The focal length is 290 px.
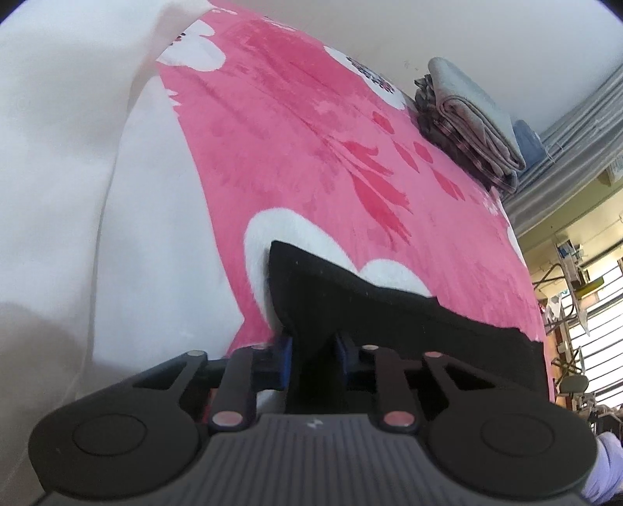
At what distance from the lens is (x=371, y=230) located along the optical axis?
0.25m

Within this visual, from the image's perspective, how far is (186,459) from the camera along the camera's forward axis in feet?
0.15

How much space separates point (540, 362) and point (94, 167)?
521 mm

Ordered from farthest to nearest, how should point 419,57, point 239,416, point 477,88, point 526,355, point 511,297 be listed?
point 419,57
point 477,88
point 511,297
point 526,355
point 239,416

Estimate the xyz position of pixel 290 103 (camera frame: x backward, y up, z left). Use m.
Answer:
(-0.280, 0.174, 0.024)

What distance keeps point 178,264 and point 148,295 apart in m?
0.02

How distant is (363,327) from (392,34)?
135.8cm

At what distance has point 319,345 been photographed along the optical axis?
0.15 m

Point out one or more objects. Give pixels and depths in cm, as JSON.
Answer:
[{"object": "pink flowered blanket", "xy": [312, 136], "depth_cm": 26.7}]

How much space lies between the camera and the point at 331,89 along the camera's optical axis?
360mm

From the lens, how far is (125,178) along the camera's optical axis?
0.09 metres

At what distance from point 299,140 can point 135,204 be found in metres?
0.19

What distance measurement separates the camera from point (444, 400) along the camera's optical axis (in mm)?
64

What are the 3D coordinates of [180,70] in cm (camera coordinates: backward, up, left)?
(-21.3, 18.9, 12.9)

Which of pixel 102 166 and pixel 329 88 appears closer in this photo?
pixel 102 166

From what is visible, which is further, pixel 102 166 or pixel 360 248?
pixel 360 248

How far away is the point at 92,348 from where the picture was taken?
79 millimetres

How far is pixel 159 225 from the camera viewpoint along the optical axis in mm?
111
